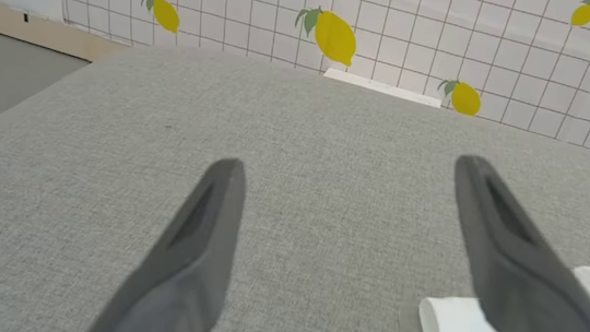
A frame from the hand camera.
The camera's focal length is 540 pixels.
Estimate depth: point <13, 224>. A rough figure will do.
About 282 millimetres.

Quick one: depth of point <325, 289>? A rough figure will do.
260 millimetres from the camera.

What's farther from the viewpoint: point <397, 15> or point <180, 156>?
Point <397, 15> sits farther back.

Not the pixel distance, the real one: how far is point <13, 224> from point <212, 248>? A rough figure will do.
230 millimetres

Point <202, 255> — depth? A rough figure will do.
Around 89 millimetres.

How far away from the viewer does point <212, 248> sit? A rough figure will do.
Close to 92 millimetres.

